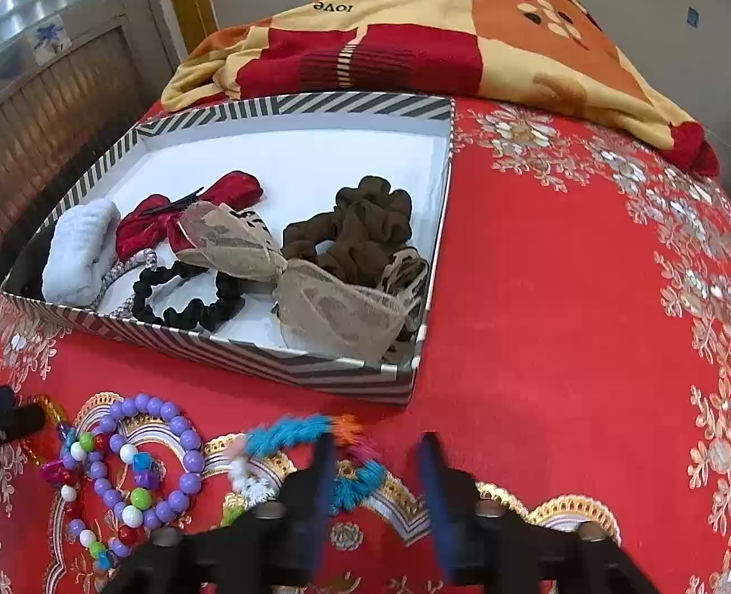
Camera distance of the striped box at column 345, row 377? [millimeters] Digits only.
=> 113
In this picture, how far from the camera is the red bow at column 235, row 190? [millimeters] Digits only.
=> 205
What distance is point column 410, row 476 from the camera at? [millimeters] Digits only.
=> 114
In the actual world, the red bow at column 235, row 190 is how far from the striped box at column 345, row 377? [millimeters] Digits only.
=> 155
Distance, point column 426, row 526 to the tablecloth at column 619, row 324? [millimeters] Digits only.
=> 142
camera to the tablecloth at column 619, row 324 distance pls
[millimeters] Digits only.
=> 148
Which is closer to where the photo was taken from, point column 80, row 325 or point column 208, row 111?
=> point column 80, row 325
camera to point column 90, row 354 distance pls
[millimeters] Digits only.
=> 159
